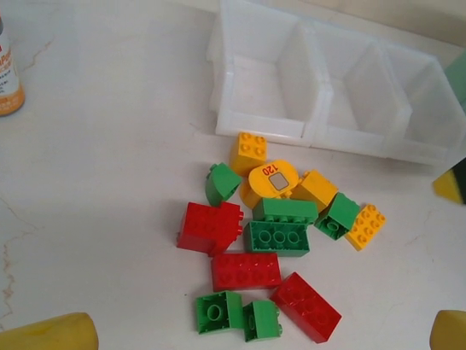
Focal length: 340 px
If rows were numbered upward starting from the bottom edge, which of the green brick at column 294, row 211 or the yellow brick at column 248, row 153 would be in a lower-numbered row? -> The green brick.
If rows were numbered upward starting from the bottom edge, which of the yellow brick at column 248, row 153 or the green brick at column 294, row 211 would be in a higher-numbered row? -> The yellow brick.
